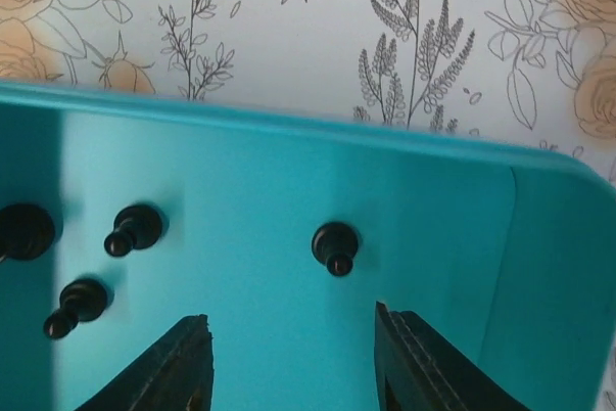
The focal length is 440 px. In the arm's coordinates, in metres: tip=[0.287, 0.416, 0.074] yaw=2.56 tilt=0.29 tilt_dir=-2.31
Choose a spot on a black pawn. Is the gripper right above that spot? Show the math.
Black pawn: pixel (332, 244)
Where the gripper would land: (297, 254)
Offset right in the image: about 0.011 m
Offset up in the image: about 0.006 m
Image right, in the arm's axes = (cos(yaw), sin(yaw)) = (cos(2.56), sin(2.56)) = (-0.836, 0.549)
Image up, in the arm's axes = (-sin(yaw), cos(yaw)) = (-0.549, -0.836)
Move = offset right * image right + offset up * image up = 0.011 * (-0.836, 0.549) + 0.006 * (-0.549, -0.836) = (-0.012, 0.001) m
New position = tip + move = (0.287, 0.416) + (-0.012, 0.001) = (0.275, 0.417) m
Distance to move = sqrt((-0.012)^2 + 0.001^2) = 0.012 m
Lined up (within 0.02 m)? 0.012 < 0.02, so yes
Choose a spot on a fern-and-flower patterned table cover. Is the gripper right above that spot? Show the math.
Fern-and-flower patterned table cover: pixel (536, 40)
Where the gripper would land: (297, 254)
Offset right in the image: about 0.079 m
Offset up in the image: about 0.070 m
Image right, in the arm's axes = (cos(yaw), sin(yaw)) = (cos(2.56), sin(2.56)) = (-0.836, 0.549)
Image up, in the arm's axes = (-sin(yaw), cos(yaw)) = (-0.549, -0.836)
Move = offset right * image right + offset up * image up = 0.079 * (-0.836, 0.549) + 0.070 * (-0.549, -0.836) = (-0.104, -0.015) m
New position = tip + move = (0.287, 0.416) + (-0.104, -0.015) = (0.183, 0.401) m
Distance to move = sqrt((-0.104)^2 + (-0.015)^2) = 0.105 m
Lined up (within 0.02 m)? 0.105 >= 0.02, so no
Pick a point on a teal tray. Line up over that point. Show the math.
Teal tray: pixel (494, 227)
Where the gripper would land: (297, 254)
Offset right in the image: about 0.068 m
Offset up in the image: about 0.008 m
Image right, in the arm's axes = (cos(yaw), sin(yaw)) = (cos(2.56), sin(2.56)) = (-0.836, 0.549)
Image up, in the arm's axes = (-sin(yaw), cos(yaw)) = (-0.549, -0.836)
Move = offset right * image right + offset up * image up = 0.068 * (-0.836, 0.549) + 0.008 * (-0.549, -0.836) = (-0.061, 0.031) m
New position = tip + move = (0.287, 0.416) + (-0.061, 0.031) = (0.226, 0.447) m
Distance to move = sqrt((-0.061)^2 + 0.031^2) = 0.068 m
Lined up before the move (within 0.02 m)? 0.068 >= 0.02, so no
